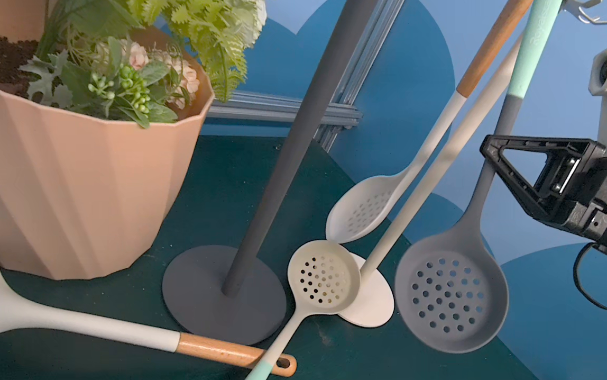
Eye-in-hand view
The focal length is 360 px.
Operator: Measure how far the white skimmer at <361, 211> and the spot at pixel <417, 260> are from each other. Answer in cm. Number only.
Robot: 11.5
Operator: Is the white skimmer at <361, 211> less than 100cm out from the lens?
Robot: Yep
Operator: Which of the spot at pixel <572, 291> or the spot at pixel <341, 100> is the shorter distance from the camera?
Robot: spot at pixel <572, 291>
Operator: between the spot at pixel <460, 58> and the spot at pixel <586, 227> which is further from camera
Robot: spot at pixel <460, 58>
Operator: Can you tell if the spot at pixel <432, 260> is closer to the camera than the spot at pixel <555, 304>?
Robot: Yep
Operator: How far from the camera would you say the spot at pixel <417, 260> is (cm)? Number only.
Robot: 32.3
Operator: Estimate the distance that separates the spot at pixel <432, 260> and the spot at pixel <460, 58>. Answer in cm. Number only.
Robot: 45.3
